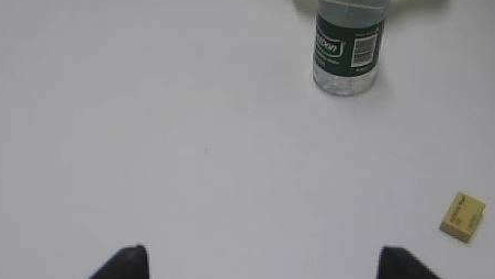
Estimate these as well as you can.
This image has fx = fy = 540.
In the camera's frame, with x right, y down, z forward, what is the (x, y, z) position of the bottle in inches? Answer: (3.2, -3.4, 17.3)
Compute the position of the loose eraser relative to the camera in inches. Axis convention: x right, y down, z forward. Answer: (6.1, 2.1, 15.4)
